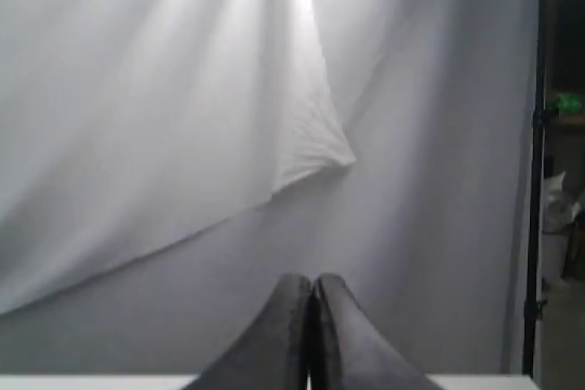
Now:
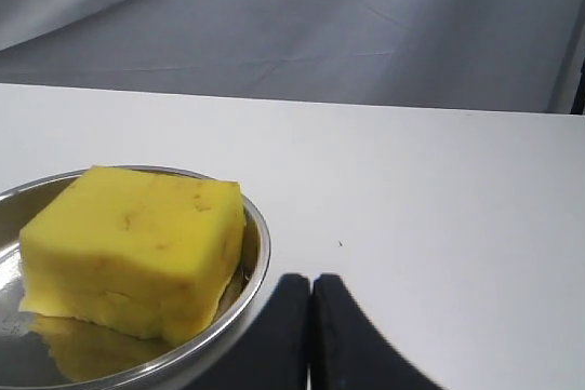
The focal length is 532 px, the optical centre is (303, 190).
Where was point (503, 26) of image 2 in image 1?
[447, 276]
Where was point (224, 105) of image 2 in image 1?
hidden
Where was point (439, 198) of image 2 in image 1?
out of view
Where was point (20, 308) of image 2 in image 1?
out of view
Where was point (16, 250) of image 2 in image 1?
out of view
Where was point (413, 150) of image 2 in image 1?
out of view
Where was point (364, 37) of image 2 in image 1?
hidden
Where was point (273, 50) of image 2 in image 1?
[242, 305]
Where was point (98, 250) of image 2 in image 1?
out of view
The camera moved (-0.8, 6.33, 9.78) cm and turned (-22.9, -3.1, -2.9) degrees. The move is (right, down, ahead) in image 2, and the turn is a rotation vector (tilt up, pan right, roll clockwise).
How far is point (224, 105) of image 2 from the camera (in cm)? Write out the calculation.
Same point in image 1: hidden, so can't triangulate
Depth by eye ~ 67.1 cm
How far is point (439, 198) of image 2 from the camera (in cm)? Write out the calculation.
Same point in image 1: out of view, so can't triangulate
Depth by eye ~ 50.4 cm
